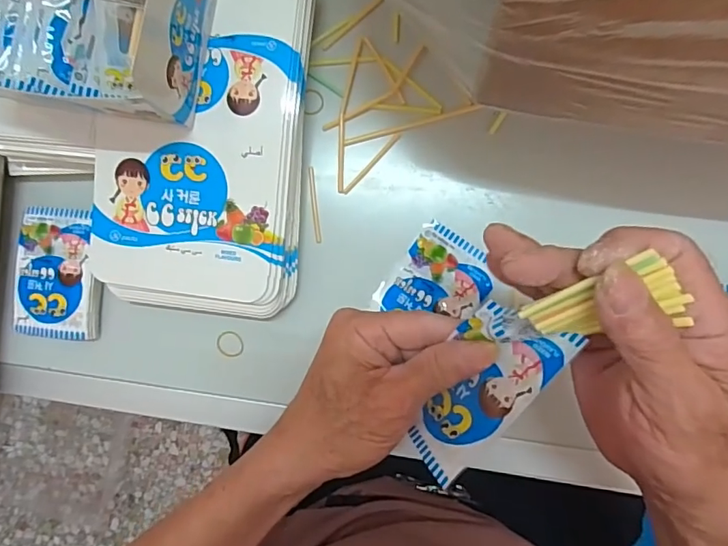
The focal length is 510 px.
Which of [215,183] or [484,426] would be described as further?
[215,183]

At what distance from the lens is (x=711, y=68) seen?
0.745ft

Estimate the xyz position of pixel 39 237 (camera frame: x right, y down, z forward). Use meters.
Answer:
(-0.261, -0.028, 0.384)

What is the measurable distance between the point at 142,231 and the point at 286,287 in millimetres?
113

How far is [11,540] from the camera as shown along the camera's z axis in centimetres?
105.3

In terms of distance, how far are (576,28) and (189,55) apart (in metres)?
0.226

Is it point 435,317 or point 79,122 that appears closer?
point 435,317

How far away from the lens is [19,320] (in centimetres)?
38.4

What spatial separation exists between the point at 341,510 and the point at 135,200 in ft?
0.882

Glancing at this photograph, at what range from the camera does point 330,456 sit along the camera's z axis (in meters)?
0.274

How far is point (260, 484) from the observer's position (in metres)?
0.278

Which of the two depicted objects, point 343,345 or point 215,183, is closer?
point 343,345

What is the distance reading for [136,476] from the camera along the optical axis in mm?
1053

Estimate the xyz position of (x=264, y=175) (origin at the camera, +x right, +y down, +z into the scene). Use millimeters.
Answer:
(-70, -68, 346)

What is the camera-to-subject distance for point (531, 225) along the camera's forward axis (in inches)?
15.64

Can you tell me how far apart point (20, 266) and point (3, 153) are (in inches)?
3.54

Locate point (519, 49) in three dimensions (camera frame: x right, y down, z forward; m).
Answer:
(0.072, -0.104, 0.239)

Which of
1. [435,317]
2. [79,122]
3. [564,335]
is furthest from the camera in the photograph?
[79,122]

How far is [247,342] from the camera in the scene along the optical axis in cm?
51.1

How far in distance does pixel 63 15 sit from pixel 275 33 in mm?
134

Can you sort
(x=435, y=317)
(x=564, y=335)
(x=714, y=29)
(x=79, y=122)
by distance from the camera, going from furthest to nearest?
(x=79, y=122) > (x=435, y=317) > (x=564, y=335) > (x=714, y=29)

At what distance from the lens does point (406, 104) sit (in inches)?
15.48

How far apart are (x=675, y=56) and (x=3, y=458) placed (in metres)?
1.313
